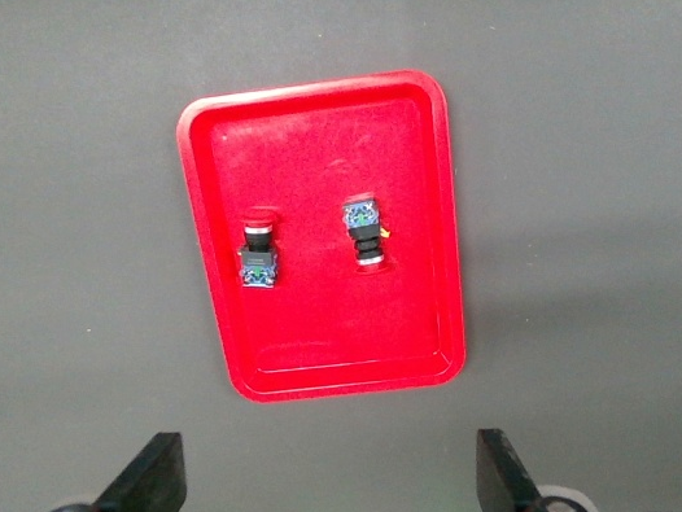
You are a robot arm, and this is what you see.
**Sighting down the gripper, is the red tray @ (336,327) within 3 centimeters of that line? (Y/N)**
N

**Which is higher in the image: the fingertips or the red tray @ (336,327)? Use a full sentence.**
The red tray @ (336,327) is higher in the image.

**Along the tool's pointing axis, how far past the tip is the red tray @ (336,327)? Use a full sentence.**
Moving straight along its axis, the tool tip reaches the level of the red tray @ (336,327) after 41.0 centimeters.

